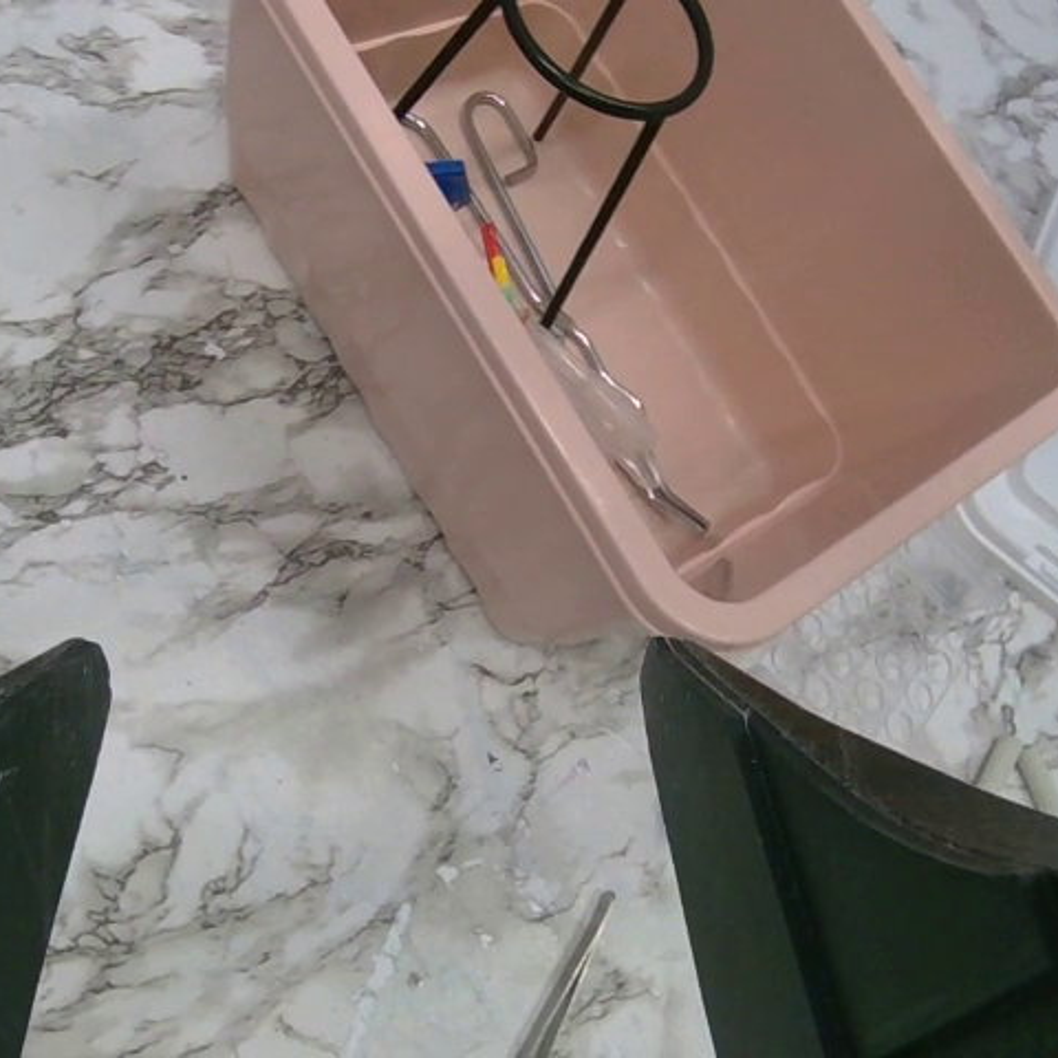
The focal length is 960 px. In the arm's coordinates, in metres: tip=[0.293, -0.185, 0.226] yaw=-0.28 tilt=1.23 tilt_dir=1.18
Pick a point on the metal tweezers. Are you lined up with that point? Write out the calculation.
Metal tweezers: pixel (576, 975)
Spot straight below the gripper: (214, 783)
Error right in the image ≈ 0.139 m
Error up in the image ≈ -0.067 m
Image right, in the arm's axes = (cos(yaw), sin(yaw)) = (cos(-0.28), sin(-0.28)) = (0.961, -0.276)
Image up, in the arm's axes = (-sin(yaw), cos(yaw)) = (0.276, 0.961)
Move = error right × image right + error up × image up = 0.139 × (0.961, -0.276) + (-0.067) × (0.276, 0.961) = (0.115, -0.103) m
Goal = tip + move = (0.293, -0.185) + (0.115, -0.103) = (0.408, -0.288) m
Length of the move = √(0.115² + (-0.103)²) = 0.154 m
Lined up (within 0.02 m)? 0.154 ≥ 0.02, so no
